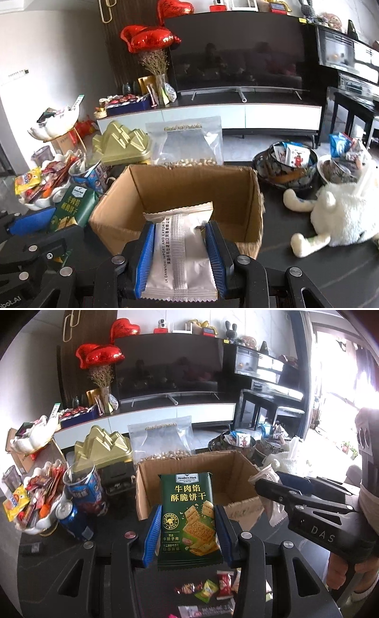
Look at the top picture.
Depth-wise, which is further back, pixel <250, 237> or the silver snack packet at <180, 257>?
It would be pixel <250, 237>.
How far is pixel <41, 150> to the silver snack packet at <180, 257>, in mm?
Roughly 2383 mm in a straight line.
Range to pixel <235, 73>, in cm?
That's 143.5 cm.
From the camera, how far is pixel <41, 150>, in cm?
164.4 cm.
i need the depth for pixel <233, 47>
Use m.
About 1.305 m from the camera.
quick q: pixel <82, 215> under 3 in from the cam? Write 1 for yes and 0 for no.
0
